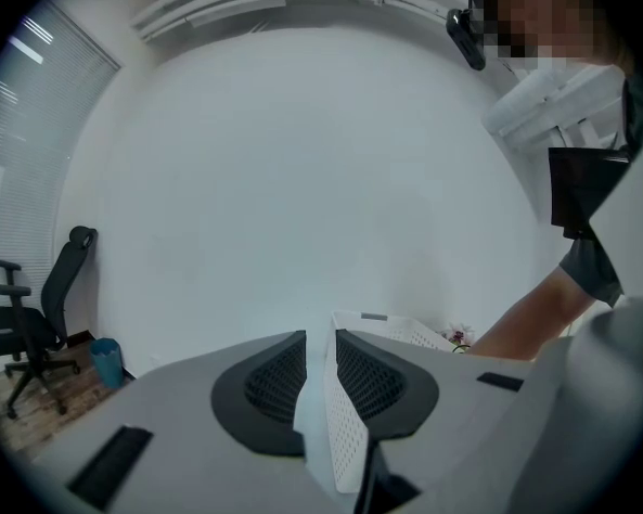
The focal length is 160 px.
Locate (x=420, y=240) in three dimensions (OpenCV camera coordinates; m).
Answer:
(0.360, -0.059, 0.543)

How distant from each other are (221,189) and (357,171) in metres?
0.51

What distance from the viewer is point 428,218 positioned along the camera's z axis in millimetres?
542

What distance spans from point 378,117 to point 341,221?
19.29 inches

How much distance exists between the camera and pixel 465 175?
1.775ft

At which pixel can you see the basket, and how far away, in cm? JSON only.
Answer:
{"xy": [408, 330], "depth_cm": 46.3}

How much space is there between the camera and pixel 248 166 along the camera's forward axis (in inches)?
20.92

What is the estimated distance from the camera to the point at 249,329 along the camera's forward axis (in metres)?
0.55

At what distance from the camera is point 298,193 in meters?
0.54

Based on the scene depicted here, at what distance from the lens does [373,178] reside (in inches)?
21.08

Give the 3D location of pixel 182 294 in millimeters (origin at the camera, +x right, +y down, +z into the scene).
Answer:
(-565, 158, 545)

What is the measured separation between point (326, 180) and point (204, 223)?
48.6 cm

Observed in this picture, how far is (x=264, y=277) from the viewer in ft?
1.78

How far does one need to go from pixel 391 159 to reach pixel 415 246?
0.34 meters

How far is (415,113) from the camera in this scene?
1.740 feet
